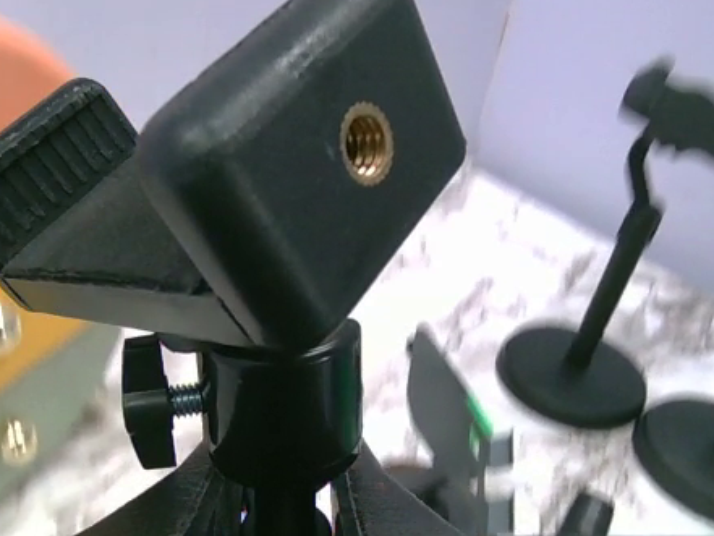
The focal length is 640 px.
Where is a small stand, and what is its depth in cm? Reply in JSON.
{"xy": [562, 373], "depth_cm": 47.7}
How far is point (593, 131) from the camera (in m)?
0.678
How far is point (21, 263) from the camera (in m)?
0.109
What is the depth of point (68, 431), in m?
0.410
